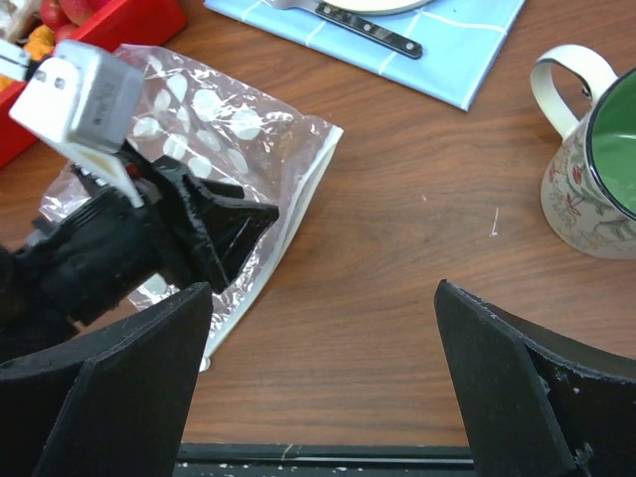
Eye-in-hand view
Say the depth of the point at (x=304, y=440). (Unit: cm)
34.5
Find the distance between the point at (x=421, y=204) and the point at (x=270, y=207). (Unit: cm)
13.1
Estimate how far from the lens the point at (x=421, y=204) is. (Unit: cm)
34.1
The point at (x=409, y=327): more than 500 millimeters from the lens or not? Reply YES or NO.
NO
